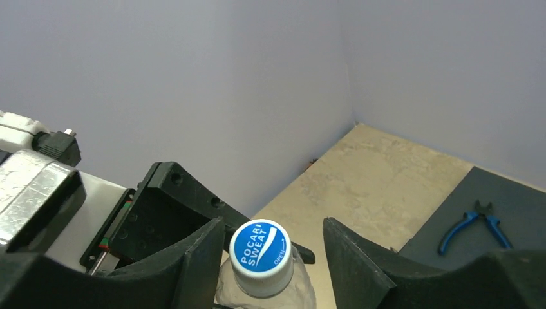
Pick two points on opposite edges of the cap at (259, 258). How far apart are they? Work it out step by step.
Real size ~ 2.8 cm
Endpoints: (231, 261), (291, 255)
Size in pixels = sqrt((291 - 231)**2 + (261 - 255)**2) = 60 px
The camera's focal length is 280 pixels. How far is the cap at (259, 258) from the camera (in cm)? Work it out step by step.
Distance = focal length * real size / size in pixels = 280 * 2.8 / 60 = 13.1 cm
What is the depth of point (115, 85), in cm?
49.3
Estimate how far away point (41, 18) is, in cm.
40.6
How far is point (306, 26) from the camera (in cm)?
68.5
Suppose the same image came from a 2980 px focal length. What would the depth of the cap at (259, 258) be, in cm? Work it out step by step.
Distance = focal length * real size / size in pixels = 2980 * 2.8 / 60 = 139.1 cm
